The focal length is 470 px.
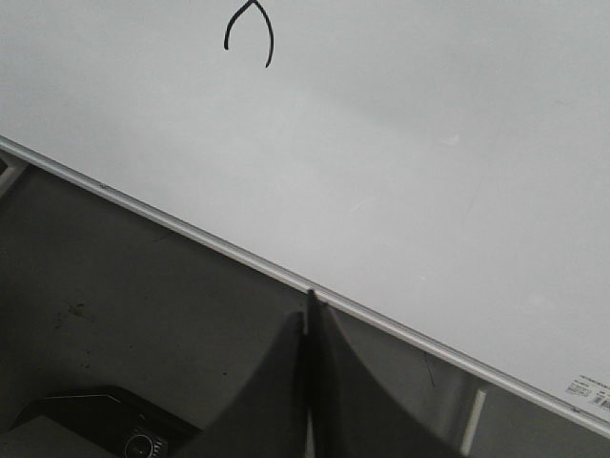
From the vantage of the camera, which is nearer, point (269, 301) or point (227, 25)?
point (227, 25)

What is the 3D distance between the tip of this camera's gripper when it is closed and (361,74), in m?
0.289

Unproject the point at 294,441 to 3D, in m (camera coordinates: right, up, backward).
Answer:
(-0.001, -0.030, -0.064)

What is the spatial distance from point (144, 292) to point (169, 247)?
0.434ft

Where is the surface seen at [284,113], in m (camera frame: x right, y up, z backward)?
(-0.015, 0.091, -0.407)

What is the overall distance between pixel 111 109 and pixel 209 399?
0.841 m

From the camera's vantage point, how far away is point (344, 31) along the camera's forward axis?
35.3cm

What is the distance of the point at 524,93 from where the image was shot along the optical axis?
329mm

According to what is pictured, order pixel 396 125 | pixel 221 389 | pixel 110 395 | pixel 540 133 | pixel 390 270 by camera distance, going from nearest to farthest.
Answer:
pixel 540 133
pixel 396 125
pixel 390 270
pixel 110 395
pixel 221 389

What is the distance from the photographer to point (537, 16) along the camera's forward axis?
0.995ft

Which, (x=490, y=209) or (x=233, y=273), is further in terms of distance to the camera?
(x=233, y=273)

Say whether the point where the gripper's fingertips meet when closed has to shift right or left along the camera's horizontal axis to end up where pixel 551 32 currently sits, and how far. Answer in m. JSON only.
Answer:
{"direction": "right", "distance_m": 0.157}

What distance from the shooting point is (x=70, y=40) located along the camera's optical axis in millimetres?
450

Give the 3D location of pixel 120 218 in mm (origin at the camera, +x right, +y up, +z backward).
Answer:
(-501, -2, -1300)

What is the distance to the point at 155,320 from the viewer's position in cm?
119.3

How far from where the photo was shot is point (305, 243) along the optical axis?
0.470m

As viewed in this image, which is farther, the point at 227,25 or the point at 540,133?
the point at 227,25

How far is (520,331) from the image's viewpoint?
0.429 metres

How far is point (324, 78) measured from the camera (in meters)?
0.378

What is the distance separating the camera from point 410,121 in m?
0.369

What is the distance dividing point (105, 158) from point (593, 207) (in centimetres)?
45.9

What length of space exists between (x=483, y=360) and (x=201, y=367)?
2.756 ft

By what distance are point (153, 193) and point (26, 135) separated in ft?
0.543

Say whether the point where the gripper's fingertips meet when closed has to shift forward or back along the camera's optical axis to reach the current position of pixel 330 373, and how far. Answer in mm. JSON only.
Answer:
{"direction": "back", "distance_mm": 33}

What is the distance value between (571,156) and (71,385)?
3.797 ft

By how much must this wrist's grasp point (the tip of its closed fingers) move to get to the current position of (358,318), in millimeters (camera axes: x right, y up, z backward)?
(56, -71, -369)

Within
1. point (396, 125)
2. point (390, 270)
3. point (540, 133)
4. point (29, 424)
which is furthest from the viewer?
point (29, 424)
